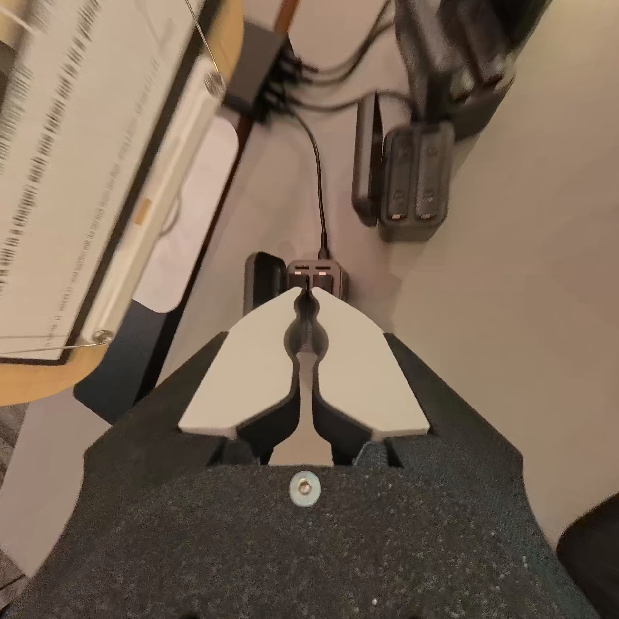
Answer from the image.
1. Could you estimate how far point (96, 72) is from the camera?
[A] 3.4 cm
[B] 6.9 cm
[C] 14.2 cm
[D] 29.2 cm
[C] 14.2 cm
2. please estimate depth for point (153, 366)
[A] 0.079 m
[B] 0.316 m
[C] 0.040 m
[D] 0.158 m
[B] 0.316 m
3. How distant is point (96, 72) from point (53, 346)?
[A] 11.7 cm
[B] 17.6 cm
[B] 17.6 cm
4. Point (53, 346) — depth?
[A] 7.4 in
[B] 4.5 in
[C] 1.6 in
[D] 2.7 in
[A] 7.4 in
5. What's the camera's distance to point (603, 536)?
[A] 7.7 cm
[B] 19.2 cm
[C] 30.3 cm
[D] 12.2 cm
[B] 19.2 cm
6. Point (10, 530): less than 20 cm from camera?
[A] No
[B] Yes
[A] No
